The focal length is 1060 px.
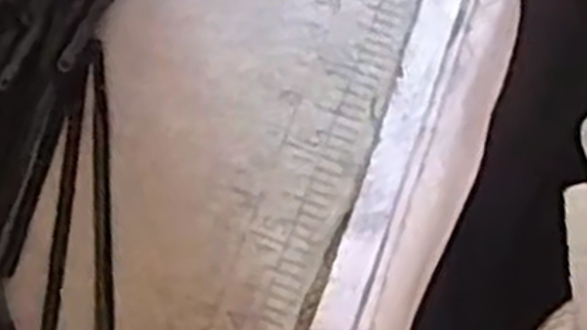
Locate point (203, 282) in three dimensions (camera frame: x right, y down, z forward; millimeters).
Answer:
(-22, 29, 265)

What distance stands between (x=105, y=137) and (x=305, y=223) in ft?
0.18

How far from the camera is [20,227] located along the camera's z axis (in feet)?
0.87

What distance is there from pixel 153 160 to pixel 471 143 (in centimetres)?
8.2

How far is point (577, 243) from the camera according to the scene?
26.5 centimetres

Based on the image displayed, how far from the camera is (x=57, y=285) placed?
263mm

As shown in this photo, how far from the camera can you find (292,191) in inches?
10.70

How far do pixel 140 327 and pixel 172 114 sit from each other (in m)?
0.06

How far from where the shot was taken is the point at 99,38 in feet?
0.91

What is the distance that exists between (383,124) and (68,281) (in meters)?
0.09

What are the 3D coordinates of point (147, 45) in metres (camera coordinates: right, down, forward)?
(-0.039, -0.032, 0.280)

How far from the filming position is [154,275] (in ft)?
0.87

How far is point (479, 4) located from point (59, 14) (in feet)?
0.36

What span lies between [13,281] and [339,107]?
0.09 m

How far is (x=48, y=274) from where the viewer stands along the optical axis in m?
0.26

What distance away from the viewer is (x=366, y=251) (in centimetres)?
26.2

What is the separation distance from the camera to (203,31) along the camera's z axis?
0.28 metres

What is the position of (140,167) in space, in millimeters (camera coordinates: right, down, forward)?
(-39, 1, 272)
